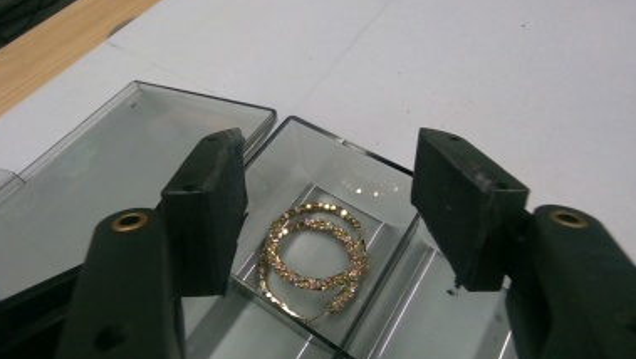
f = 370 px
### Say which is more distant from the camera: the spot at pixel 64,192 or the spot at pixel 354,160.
the spot at pixel 64,192

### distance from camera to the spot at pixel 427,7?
25.2 cm

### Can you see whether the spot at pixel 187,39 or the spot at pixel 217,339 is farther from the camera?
the spot at pixel 187,39

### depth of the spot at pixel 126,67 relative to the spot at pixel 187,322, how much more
8.6 cm

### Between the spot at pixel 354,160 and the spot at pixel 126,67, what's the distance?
17.6 cm

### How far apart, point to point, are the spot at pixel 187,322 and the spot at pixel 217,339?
1.5 cm

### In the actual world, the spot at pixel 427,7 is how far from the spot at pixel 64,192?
25.0 cm

